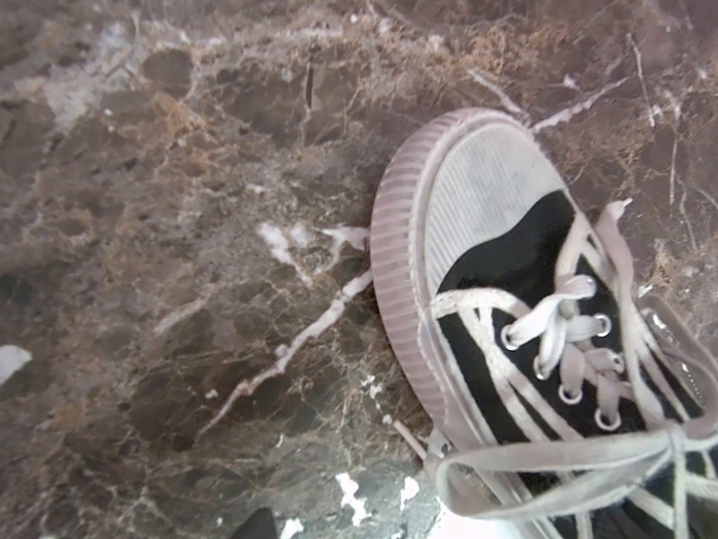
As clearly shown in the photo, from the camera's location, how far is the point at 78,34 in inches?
6.41

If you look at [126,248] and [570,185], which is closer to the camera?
[126,248]

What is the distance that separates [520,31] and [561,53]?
28mm

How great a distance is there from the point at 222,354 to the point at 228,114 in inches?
3.31

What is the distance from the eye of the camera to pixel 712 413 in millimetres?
122

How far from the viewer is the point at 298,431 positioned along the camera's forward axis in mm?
159

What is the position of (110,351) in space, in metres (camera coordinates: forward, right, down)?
(0.150, -0.078, 0.026)

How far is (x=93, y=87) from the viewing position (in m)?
0.161

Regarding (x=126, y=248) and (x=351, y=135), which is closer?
(x=126, y=248)

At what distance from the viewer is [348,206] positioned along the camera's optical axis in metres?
0.177

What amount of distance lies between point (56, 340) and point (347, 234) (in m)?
0.099

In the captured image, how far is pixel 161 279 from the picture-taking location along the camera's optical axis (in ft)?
0.514

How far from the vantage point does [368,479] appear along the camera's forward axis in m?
0.162

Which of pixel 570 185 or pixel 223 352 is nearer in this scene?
pixel 223 352

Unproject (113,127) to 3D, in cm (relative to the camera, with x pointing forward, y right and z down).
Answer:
(16.1, -8.1, -4.4)

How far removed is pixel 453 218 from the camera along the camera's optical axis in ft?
0.477

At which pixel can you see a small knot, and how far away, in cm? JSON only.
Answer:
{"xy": [674, 438], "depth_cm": 11.1}
